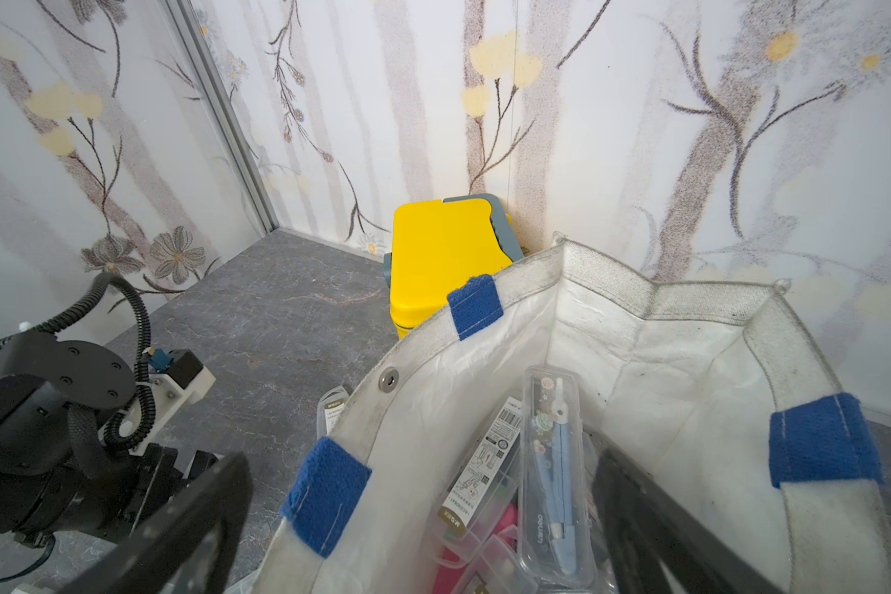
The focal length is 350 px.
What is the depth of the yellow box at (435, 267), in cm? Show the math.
True span ≈ 14.0 cm
Edge pixels: (391, 273), (509, 258)
Apparent span = √((509 − 391)² + (273 − 258)²) = 119 px
Distance from the camera = focal length × true span / apparent span = 350 × 14.0 / 119 = 41.2 cm
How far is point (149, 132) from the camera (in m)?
0.635
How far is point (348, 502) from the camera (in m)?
0.171
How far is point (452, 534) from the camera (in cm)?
25.6
